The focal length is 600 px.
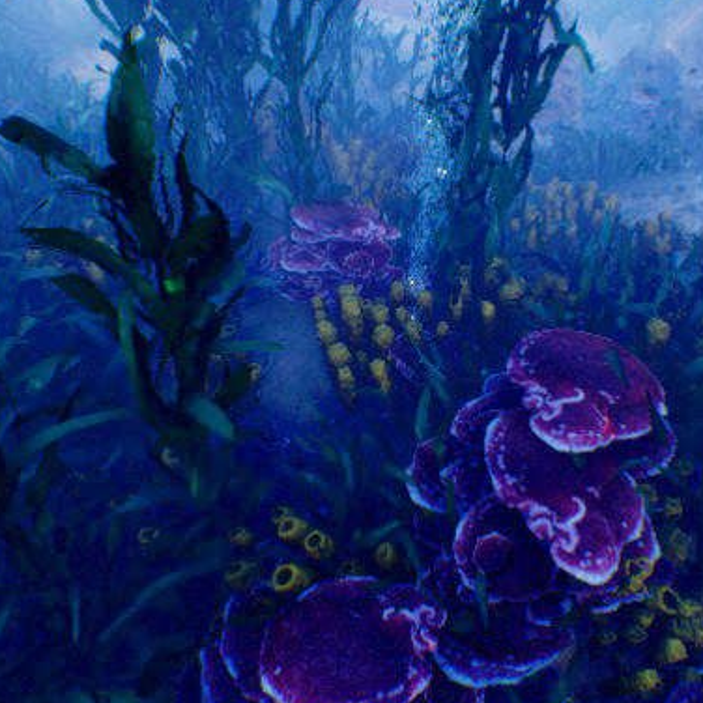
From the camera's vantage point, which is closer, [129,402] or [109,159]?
[129,402]

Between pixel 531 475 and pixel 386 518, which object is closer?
pixel 531 475

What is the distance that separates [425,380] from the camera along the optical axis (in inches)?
184

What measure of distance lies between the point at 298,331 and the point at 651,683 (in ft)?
13.1

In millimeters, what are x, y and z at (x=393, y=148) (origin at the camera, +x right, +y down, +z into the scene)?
(687, -3149, 9138)

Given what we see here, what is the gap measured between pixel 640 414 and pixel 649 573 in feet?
3.02

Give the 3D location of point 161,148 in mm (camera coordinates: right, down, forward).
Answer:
(-1858, -2034, 6125)

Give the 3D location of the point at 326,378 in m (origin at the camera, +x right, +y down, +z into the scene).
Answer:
(-0.20, 0.23, 5.40)

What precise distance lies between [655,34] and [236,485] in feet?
48.0

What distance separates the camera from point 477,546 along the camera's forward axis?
3.15 meters

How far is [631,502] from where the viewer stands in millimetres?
3126

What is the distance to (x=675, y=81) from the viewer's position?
41.8 feet

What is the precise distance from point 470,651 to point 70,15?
503 inches

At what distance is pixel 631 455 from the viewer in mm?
3449

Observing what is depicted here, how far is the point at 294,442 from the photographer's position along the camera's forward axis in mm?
4632

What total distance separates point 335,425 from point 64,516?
6.36 ft

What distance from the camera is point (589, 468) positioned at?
3.19 metres

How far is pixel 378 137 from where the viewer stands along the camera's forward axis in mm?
9063

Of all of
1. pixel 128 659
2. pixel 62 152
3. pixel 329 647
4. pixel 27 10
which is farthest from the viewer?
pixel 27 10

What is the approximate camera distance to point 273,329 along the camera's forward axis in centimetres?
587

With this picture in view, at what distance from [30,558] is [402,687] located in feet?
6.35

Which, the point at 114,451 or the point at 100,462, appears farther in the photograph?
the point at 100,462

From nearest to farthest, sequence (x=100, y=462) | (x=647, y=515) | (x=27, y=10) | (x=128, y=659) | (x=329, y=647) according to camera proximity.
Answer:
(x=329, y=647) < (x=647, y=515) < (x=128, y=659) < (x=100, y=462) < (x=27, y=10)
